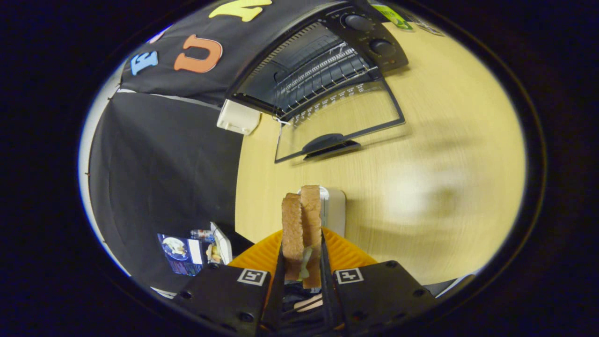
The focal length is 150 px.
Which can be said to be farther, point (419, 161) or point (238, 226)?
point (238, 226)

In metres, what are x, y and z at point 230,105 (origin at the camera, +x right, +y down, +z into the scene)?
(-0.270, -0.276, 0.458)

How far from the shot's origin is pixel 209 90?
0.635 m

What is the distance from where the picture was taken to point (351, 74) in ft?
0.689

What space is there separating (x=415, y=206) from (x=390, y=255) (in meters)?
0.080

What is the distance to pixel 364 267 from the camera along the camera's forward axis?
0.062 m

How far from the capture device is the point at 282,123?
1.137 ft

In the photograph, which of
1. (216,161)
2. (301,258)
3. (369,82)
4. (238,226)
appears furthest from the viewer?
(216,161)

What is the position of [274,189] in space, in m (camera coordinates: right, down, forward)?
(-0.073, 0.055, 0.376)

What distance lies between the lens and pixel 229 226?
87.1cm

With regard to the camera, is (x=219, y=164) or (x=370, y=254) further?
(x=219, y=164)

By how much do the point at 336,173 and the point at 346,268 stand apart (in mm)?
191

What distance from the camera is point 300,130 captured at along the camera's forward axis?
0.346m

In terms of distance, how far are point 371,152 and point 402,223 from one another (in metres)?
0.124

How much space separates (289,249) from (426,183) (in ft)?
0.560

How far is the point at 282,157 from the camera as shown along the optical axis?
1.118 feet

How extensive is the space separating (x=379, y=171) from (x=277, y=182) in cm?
25.4

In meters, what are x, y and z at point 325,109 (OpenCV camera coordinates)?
(0.048, -0.151, 0.298)

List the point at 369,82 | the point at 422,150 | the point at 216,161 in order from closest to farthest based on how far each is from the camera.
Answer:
the point at 422,150
the point at 369,82
the point at 216,161

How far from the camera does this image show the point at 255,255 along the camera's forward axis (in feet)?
0.281

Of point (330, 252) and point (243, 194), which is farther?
point (243, 194)

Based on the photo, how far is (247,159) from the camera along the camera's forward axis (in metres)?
0.596

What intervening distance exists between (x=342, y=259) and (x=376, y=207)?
0.124 meters
